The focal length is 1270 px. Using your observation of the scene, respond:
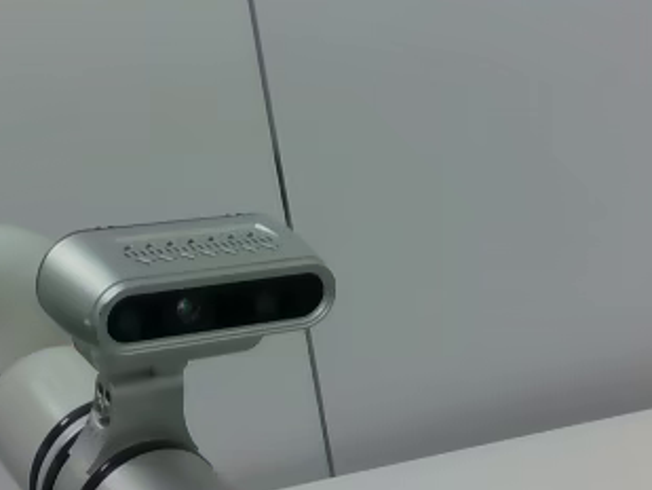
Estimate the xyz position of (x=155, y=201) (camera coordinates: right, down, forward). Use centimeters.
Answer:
(-10.6, -2.7, 79.0)

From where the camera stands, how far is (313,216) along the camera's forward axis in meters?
0.815

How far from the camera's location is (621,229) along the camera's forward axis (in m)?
0.863

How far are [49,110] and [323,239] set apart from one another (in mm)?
192

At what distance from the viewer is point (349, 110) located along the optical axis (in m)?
0.805

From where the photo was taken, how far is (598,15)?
82.7cm

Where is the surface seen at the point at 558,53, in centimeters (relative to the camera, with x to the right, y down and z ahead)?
(14.7, -12.2, 82.7)

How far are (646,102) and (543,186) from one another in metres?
0.086

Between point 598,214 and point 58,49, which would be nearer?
point 58,49

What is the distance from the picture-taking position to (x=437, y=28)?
80.6cm

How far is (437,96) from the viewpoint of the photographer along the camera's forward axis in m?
0.815

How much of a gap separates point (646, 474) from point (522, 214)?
0.593ft

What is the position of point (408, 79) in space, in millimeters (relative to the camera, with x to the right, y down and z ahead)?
(52, -105, 809)

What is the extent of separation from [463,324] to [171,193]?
0.214 m

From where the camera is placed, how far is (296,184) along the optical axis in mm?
808

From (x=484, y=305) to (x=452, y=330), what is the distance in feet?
0.087

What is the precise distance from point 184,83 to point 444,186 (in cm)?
18.2

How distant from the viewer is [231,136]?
0.791m

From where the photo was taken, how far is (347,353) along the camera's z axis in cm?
84.2
